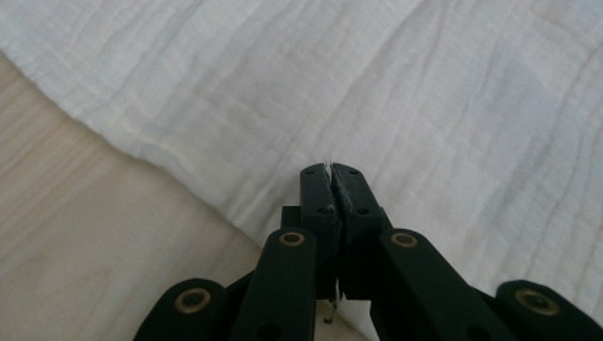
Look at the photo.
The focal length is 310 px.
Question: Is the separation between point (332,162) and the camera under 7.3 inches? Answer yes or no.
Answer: yes

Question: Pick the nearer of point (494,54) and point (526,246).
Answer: point (526,246)

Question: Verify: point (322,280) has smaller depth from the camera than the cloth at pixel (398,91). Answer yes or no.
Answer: yes

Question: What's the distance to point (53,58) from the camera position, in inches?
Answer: approximately 4.9 inches

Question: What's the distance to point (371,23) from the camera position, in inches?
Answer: approximately 5.4 inches

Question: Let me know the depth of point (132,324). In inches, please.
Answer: approximately 4.0 inches

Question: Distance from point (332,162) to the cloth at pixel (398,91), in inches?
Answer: approximately 1.7 inches

